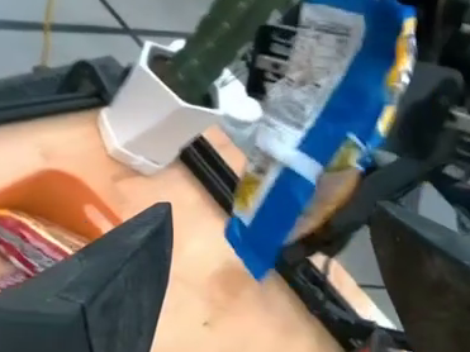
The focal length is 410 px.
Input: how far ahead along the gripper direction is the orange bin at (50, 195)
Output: 0.262m
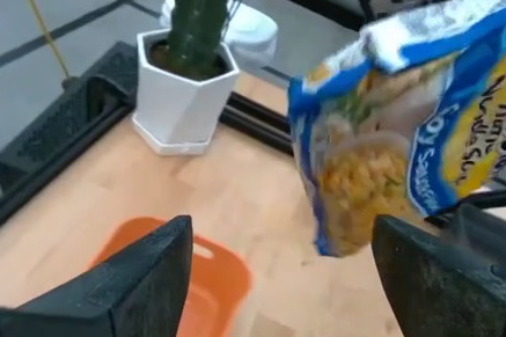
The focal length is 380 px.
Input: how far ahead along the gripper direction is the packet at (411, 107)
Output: 0.037m
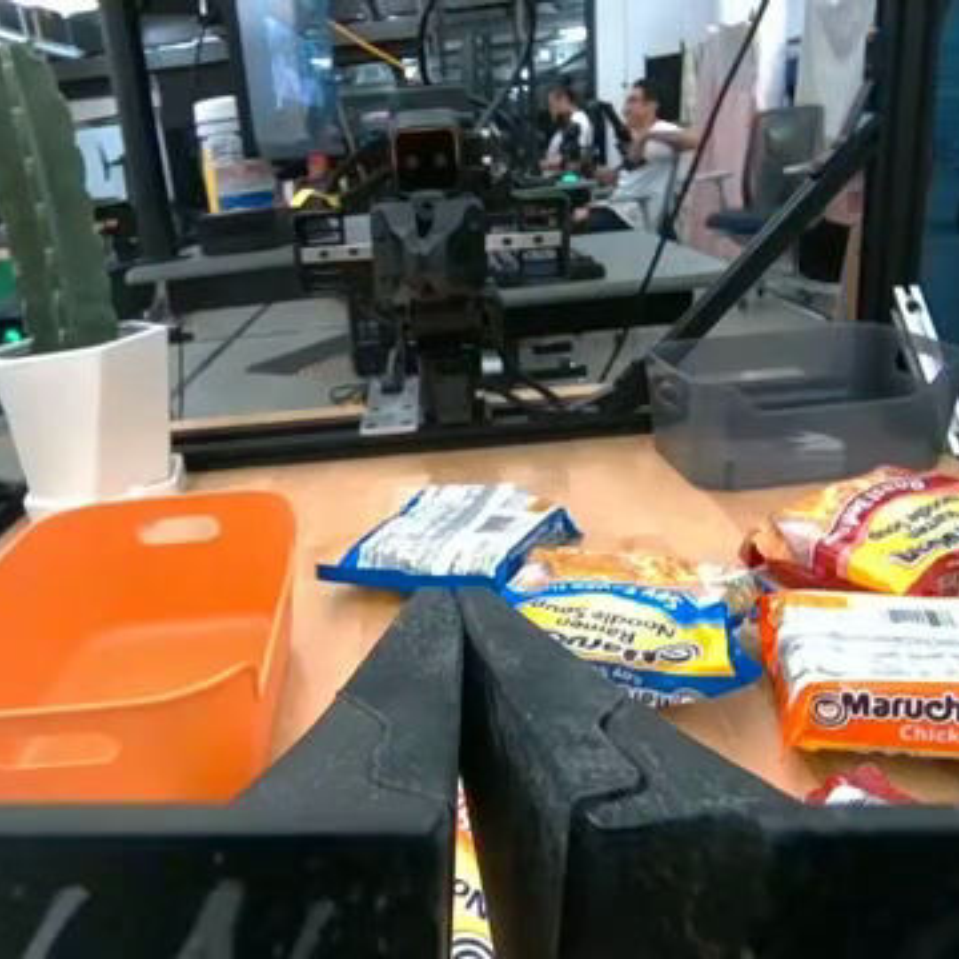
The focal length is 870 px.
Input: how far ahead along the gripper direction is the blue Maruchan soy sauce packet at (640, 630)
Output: 0.247m
